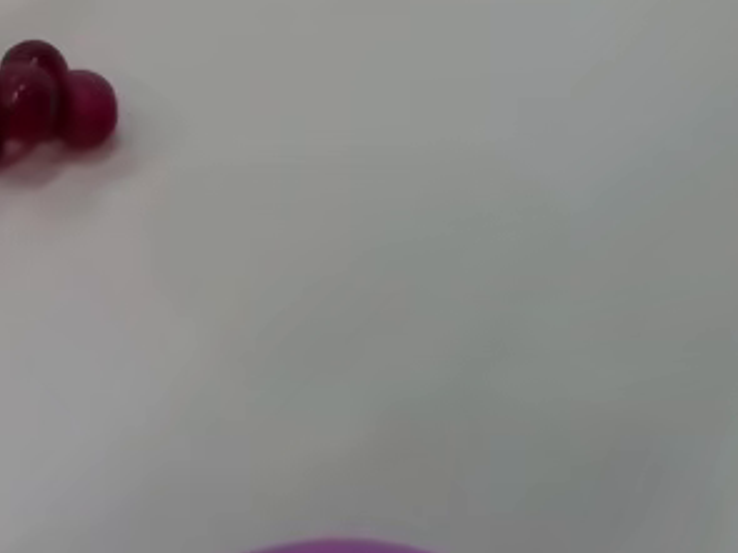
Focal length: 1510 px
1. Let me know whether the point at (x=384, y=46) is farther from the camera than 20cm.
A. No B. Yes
B.
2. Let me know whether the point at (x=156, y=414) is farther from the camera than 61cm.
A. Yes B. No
B.
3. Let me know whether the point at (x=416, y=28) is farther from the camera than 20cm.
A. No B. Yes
B.
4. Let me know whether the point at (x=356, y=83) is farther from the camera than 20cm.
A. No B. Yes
B.
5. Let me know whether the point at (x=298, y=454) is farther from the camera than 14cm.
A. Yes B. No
A.
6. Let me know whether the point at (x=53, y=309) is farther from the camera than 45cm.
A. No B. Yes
A.
